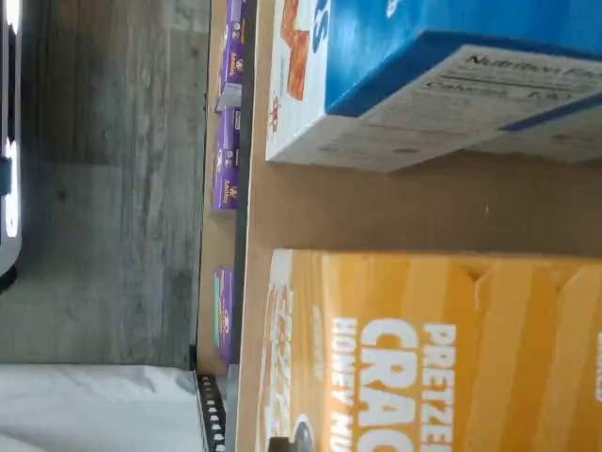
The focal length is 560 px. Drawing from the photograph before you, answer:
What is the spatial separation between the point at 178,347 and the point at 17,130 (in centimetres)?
46.3

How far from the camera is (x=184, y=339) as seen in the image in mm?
1018

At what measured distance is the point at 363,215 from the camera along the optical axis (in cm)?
33.0

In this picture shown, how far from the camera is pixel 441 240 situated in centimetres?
34.1

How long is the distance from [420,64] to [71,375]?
3.050 ft

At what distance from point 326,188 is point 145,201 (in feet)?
2.440

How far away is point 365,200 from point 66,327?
0.800m

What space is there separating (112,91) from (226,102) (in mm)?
250

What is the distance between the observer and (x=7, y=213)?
66.7cm

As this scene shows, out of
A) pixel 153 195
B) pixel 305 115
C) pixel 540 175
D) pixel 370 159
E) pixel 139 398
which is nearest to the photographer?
pixel 305 115

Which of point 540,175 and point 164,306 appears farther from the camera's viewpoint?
point 164,306

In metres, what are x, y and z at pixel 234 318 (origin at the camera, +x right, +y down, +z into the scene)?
(-0.048, 0.053, 0.367)

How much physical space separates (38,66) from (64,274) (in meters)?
0.355

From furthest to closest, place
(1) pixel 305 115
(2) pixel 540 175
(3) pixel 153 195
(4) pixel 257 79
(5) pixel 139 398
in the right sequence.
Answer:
(3) pixel 153 195, (5) pixel 139 398, (2) pixel 540 175, (4) pixel 257 79, (1) pixel 305 115

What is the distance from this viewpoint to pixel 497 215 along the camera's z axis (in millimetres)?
349

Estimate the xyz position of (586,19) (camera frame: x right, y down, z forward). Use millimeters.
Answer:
(56, -44, 115)

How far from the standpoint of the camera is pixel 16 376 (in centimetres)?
91.4

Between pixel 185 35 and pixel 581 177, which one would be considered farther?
pixel 185 35

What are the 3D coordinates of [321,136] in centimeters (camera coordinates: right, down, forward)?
(0.5, -4.0, 22.8)

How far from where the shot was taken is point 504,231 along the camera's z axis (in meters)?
0.350

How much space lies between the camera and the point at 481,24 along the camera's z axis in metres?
0.112

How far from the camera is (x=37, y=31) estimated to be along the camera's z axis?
3.177ft

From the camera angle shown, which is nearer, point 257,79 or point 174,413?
point 257,79
